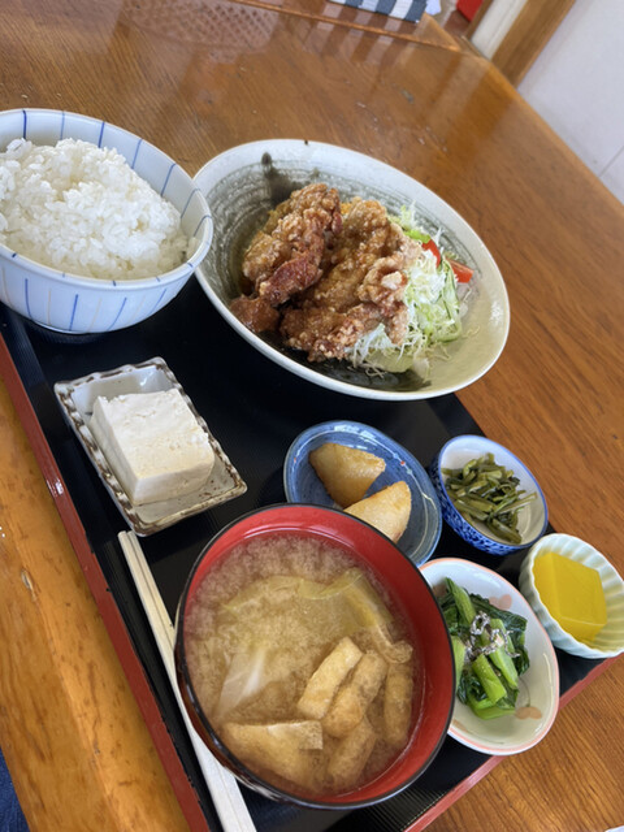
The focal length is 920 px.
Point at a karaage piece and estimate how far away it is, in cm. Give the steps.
Position in the image: (354, 286)
Opposite edges: (310, 359), (394, 222)
Span in pixels = √((394 − 310)² + (359 − 222)²) = 161 px
Actual span ≈ 8.8 cm
Distance = focal length × actual span / span in pixels = 920 × 8.8 / 161 = 50.3 cm
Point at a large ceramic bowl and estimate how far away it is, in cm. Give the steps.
Position in the image: (364, 178)
Opposite edges: (206, 165), (497, 358)
Span in pixels = √((497 − 206)² + (358 − 165)²) = 349 px
Actual span ≈ 20.9 cm
Distance = focal length × actual span / span in pixels = 920 × 20.9 / 349 = 55.1 cm
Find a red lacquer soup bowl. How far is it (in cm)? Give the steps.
Position in the image: (402, 606)
Opposite edges: (264, 510), (407, 785)
Span in pixels = √((407 − 264)² + (785 − 510)²) = 310 px
Actual span ≈ 12.4 cm
Distance = focal length × actual span / span in pixels = 920 × 12.4 / 310 = 36.8 cm
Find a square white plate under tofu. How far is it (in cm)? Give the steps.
Position in the image: (144, 382)
Opposite edges: (86, 376), (200, 510)
Span in pixels = √((200 − 86)² + (510 − 376)²) = 176 px
Actual span ≈ 8.0 cm
Distance = focal length × actual span / span in pixels = 920 × 8.0 / 176 = 41.8 cm
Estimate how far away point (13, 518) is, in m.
0.402
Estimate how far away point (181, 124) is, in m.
0.603
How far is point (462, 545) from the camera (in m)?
0.471
